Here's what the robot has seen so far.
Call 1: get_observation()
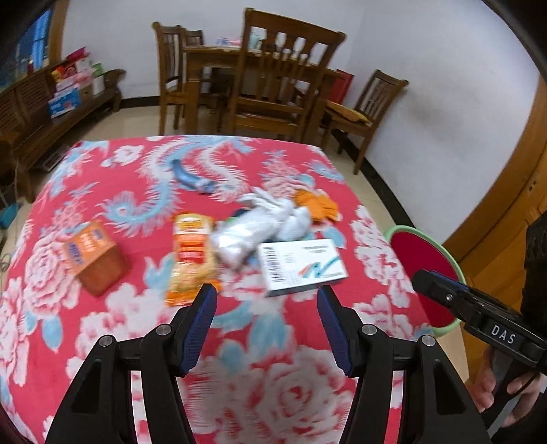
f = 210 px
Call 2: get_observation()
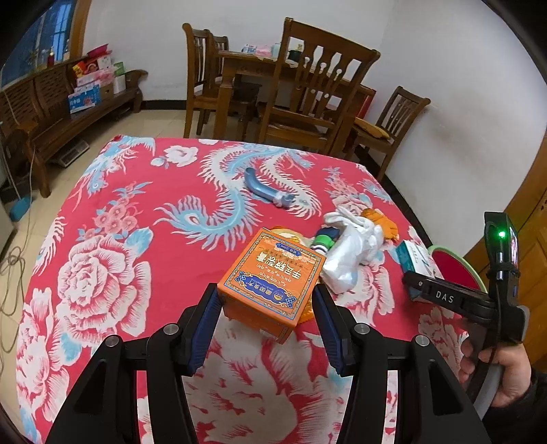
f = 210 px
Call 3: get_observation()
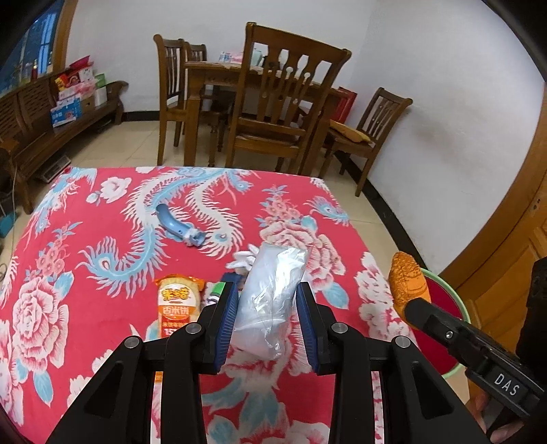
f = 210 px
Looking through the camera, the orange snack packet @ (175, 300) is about 16.7 centimeters away.
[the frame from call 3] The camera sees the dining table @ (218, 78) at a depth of 78.2 centimeters.
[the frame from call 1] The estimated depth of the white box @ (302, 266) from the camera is 20.4 centimeters.
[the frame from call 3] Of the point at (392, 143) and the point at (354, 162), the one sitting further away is the point at (354, 162).
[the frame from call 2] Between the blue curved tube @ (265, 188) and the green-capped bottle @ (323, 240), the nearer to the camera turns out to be the green-capped bottle.
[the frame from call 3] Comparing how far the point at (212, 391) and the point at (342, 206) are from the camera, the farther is the point at (342, 206).
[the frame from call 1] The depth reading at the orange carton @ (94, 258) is 12.9 centimeters.
